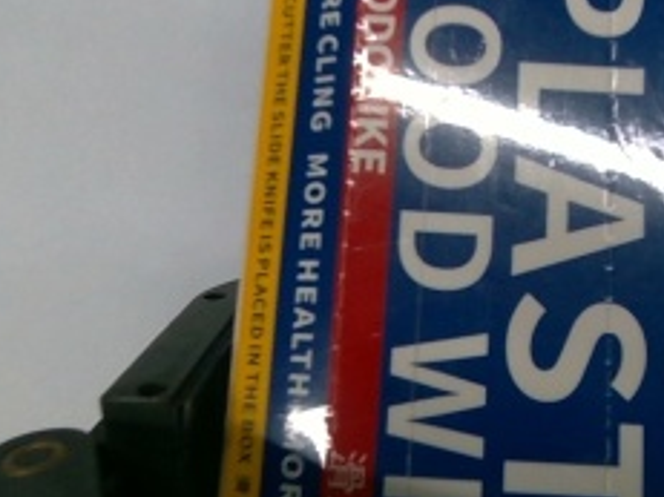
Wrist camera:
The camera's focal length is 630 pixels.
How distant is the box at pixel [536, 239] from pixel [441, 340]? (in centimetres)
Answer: I get 1.6 cm.
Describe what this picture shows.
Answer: A close-up of a glossy blue, red and yellow printed package with large white letters, next to a dark gripper part against a pale grey background.
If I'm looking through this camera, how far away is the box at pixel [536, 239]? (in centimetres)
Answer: Estimated at 5.6 cm.
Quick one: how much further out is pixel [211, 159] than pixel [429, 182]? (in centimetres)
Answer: 7.0 cm.
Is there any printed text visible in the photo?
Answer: Yes, there is printed text in view.
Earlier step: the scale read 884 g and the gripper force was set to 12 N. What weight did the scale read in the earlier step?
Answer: The scale read 884 g.
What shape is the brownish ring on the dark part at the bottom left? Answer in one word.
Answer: Round
